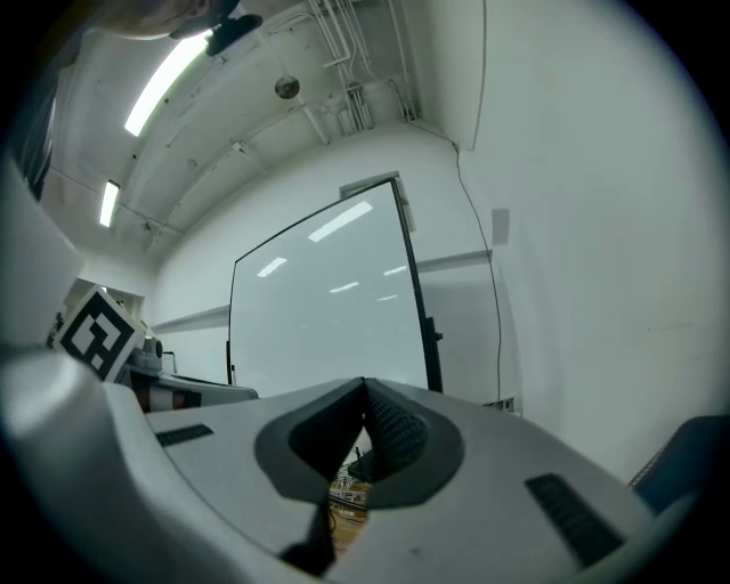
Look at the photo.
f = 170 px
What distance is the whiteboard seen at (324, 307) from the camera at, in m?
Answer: about 0.634 metres
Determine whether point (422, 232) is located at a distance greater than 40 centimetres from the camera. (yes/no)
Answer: yes
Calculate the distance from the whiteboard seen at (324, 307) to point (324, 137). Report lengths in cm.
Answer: about 184.8 centimetres
